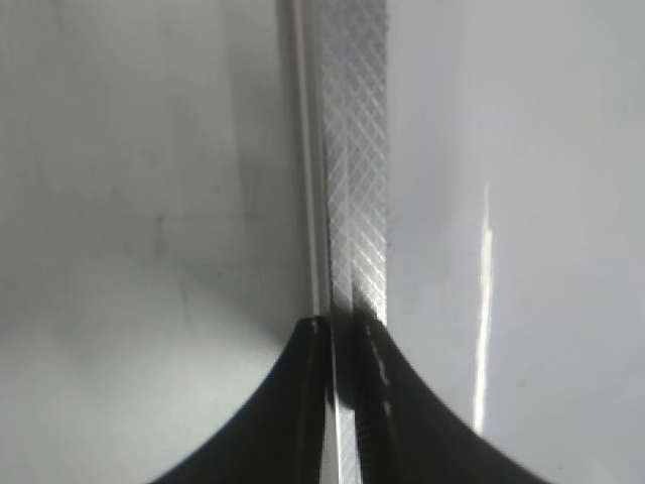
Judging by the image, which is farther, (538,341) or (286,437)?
(538,341)

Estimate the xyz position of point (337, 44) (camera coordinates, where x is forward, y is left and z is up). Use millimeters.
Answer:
(105, -3, 38)

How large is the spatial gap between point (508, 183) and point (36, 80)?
11.1cm

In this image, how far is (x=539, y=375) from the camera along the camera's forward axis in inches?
6.27

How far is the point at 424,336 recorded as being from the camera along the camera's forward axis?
0.14 metres

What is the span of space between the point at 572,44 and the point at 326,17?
2.65 inches

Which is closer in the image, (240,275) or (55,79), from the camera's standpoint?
(55,79)

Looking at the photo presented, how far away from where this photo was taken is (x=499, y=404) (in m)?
0.16

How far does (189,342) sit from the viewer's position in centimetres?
11.8

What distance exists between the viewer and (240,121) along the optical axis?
0.11 meters

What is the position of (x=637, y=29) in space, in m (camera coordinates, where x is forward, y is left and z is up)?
(0.133, -0.084, 0.052)

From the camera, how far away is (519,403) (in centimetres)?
16.0

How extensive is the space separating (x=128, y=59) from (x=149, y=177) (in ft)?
0.08

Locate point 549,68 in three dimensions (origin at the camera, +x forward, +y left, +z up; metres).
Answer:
(0.127, -0.058, 0.040)

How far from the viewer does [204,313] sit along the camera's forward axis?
11.7cm

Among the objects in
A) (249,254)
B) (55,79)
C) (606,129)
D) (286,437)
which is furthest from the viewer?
(606,129)

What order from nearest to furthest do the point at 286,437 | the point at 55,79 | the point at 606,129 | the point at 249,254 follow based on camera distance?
the point at 286,437 < the point at 55,79 < the point at 249,254 < the point at 606,129

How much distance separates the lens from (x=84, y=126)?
0.10 metres

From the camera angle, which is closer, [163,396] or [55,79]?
[55,79]

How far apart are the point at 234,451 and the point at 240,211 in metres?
0.06

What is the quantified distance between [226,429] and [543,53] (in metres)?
0.11

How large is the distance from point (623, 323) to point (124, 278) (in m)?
0.15

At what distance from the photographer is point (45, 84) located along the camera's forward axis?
0.308ft
